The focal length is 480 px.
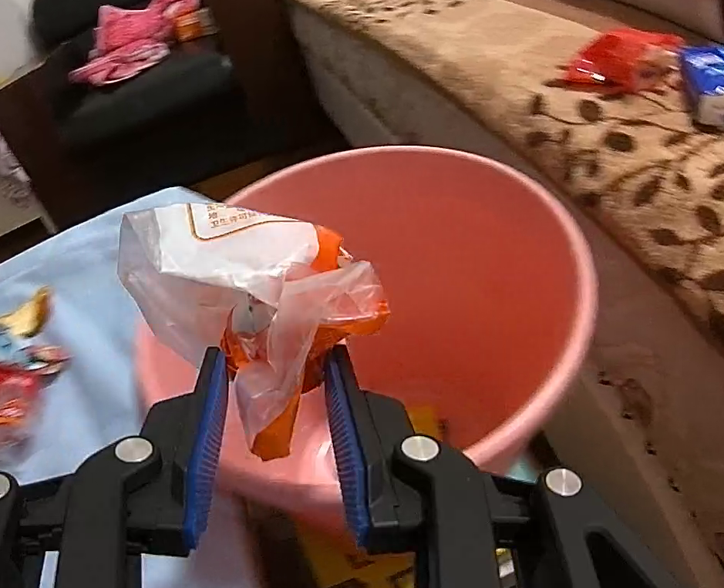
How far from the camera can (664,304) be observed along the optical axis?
10.55 inches

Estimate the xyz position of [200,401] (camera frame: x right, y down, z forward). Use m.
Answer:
(-0.033, 0.023, 0.095)

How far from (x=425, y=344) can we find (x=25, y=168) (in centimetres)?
136.2

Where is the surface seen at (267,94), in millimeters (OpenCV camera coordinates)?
(-259, -566, 1243)

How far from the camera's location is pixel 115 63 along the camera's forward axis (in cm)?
118.4

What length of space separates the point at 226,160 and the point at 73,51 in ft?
2.46

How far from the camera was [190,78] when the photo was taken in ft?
3.77

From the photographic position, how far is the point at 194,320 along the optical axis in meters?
0.12

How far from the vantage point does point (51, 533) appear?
59mm

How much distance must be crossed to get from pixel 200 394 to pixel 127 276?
5.2 centimetres

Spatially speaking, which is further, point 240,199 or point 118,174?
point 118,174

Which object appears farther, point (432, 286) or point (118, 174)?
point (118, 174)

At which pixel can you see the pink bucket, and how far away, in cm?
[528, 275], 26.2 cm

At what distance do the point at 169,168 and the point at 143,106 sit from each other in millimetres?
215

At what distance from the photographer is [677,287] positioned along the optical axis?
242mm

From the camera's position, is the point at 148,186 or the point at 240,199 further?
the point at 148,186

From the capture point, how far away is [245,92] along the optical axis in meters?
1.22

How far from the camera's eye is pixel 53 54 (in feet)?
3.76

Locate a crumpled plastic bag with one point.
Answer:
(250,281)
